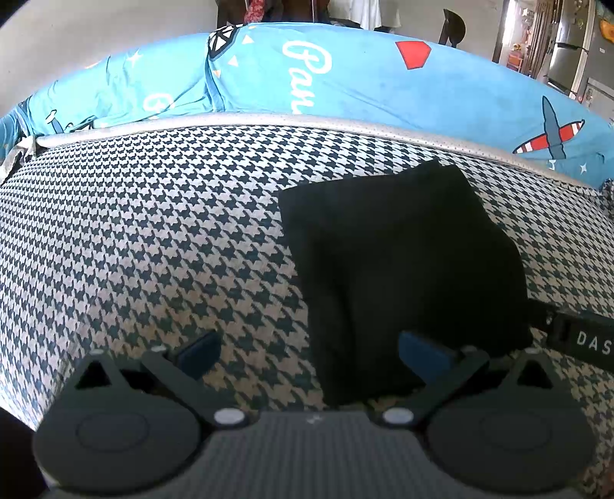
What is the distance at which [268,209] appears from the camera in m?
0.304

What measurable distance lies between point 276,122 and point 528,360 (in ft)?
1.500

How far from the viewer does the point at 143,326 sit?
0.212 meters

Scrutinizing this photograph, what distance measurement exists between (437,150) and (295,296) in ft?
1.127

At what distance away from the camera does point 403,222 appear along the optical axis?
0.245 m

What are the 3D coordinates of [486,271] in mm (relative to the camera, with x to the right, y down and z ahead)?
(146, 6, 209)

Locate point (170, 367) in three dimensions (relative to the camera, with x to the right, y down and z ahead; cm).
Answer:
(-4.9, 3.5, 8.4)

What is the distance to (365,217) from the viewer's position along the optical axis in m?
0.255

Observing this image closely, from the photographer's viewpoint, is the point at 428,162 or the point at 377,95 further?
the point at 377,95

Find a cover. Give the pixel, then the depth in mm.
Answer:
[153,230], 286 mm

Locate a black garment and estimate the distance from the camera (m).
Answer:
(402, 261), 0.227 m

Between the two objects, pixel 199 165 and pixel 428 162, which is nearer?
pixel 428 162

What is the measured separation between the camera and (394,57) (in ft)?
1.175

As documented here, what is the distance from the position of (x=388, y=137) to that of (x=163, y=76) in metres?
0.436

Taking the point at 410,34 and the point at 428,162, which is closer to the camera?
the point at 428,162

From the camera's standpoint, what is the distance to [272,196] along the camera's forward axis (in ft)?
1.034

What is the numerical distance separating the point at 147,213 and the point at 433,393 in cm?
34.7

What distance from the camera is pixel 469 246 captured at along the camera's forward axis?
0.223 m

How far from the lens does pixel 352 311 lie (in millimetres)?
214
